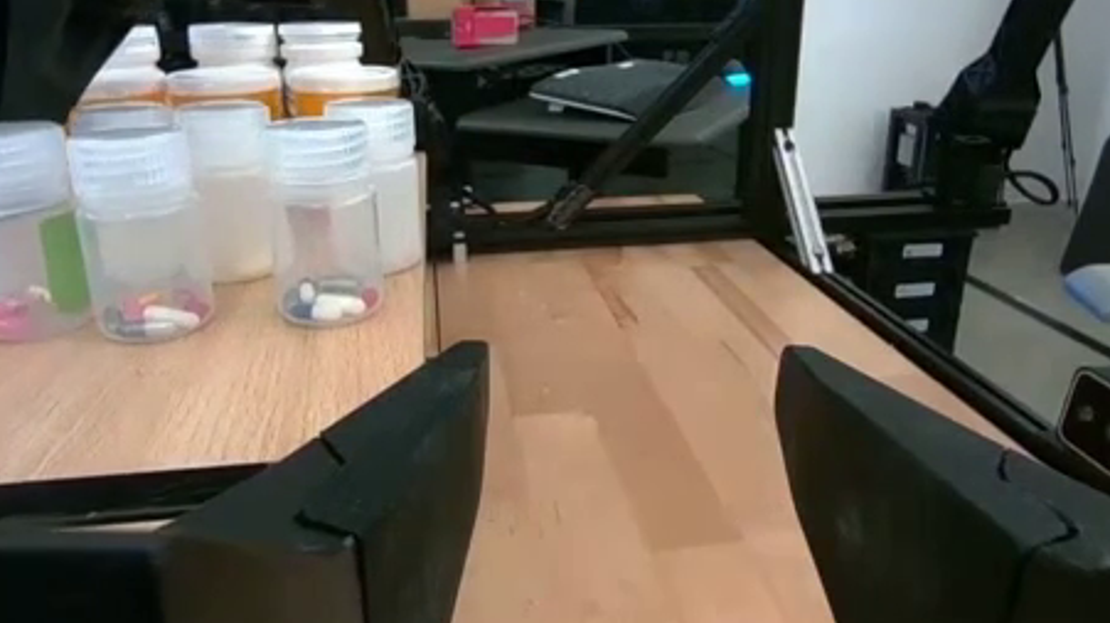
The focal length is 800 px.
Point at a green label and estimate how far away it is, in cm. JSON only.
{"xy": [57, 230], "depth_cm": 23.3}
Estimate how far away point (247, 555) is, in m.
0.040
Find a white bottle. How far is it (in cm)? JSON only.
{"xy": [3, 158], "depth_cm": 22.2}
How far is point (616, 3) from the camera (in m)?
3.078
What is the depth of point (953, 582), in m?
0.067
